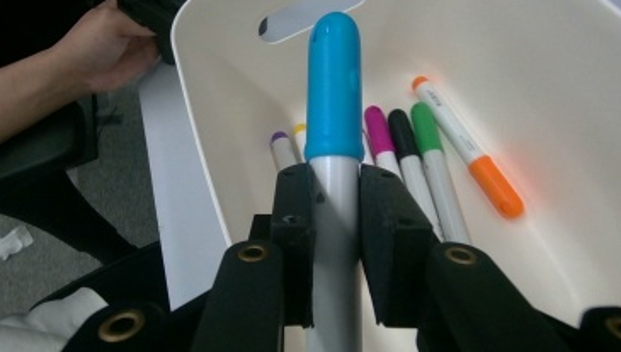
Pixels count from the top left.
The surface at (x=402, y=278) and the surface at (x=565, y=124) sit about 19.2 cm from each other.
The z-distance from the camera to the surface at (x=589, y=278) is 22.9 cm.
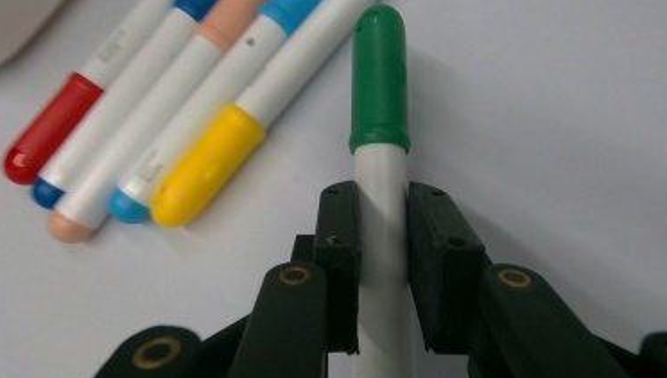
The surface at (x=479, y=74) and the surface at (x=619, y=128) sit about 4.7 cm from each other.
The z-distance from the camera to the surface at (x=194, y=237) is 13.8 cm.
